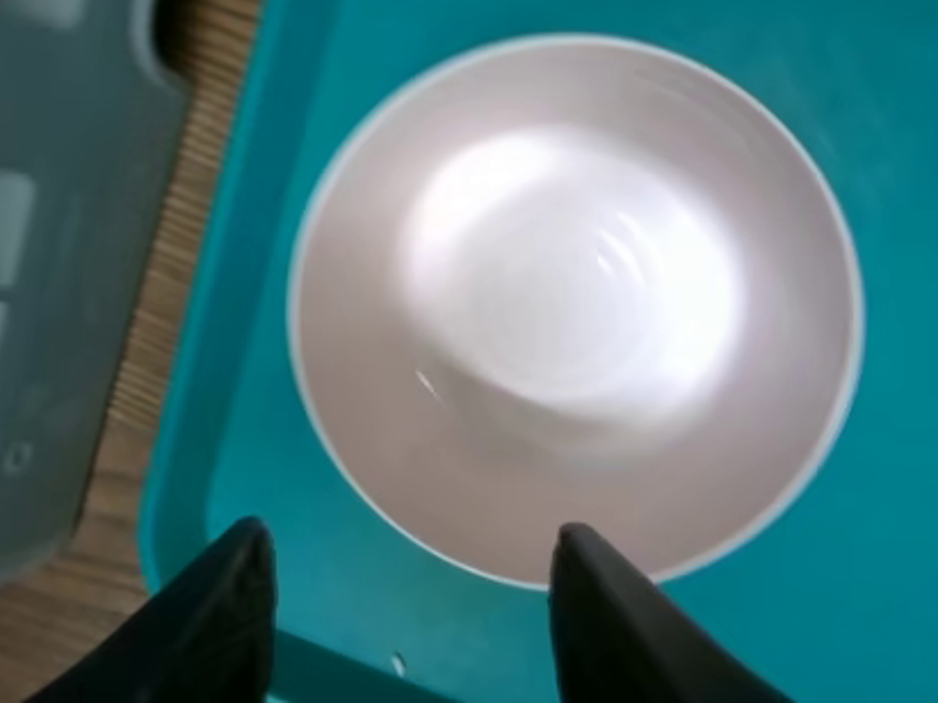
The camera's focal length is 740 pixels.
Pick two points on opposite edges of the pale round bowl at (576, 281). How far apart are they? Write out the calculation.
Real span ~ 12.5 cm
Edge pixels: (291, 330), (860, 289)
Apparent span = sqrt((860 - 291)**2 + (330 - 289)**2) = 570 px
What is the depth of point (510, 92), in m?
0.182
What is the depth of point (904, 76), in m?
0.189
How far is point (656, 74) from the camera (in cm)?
16.9
